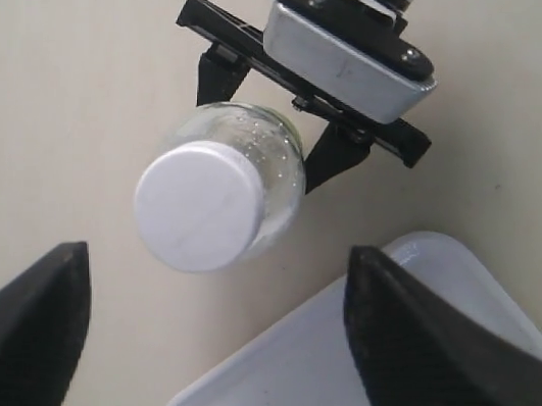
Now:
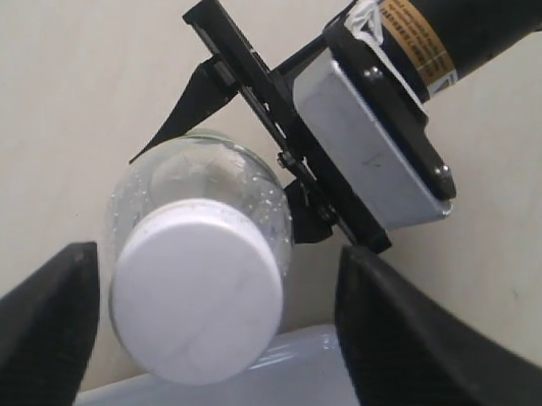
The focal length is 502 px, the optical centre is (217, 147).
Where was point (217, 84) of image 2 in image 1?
[223, 65]
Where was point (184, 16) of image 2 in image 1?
[177, 21]
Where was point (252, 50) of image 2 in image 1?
[244, 25]
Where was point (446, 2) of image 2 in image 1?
out of view
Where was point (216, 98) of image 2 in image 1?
[225, 76]
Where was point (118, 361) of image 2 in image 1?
[238, 328]
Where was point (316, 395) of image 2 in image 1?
hidden
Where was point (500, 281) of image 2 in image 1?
out of view
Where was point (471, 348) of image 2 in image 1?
on the gripper
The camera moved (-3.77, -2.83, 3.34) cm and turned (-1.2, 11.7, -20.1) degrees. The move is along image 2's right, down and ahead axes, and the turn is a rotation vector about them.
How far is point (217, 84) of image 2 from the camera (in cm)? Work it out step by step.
In image 1: (223, 65)
Lens distortion: small
Corrected for the turn = (223, 65) rotated by (1.2, -11.7, 20.1) degrees = (152, 42)
Disparity in x = 152 − 217 = -65 px
Pixels from centre = 152 − 217 = -65 px
Depth = (focal length × move right − pixels from centre × move ahead) ÷ disparity = (502 × (-3.77) − (-65) × 3.34) ÷ (-65) = (-1892.54 − (-217.1)) ÷ (-65) = -1675.44 ÷ (-65) = 25.8 cm
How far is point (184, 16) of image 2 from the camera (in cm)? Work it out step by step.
In image 1: (177, 21)
Lens distortion: small
Corrected for the turn = (177, 21) rotated by (1.2, -11.7, 20.1) degrees = (122, -18)
Disparity in x = 122 − 184 = -62 px
Pixels from centre = 122 − 217 = -95 px
Depth = (focal length × move right − pixels from centre × move ahead) ÷ disparity = (502 × (-3.77) − (-95) × 3.34) ÷ (-62) = (-1892.54 − (-317.3)) ÷ (-62) = -1575.24 ÷ (-62) = 25.4 cm
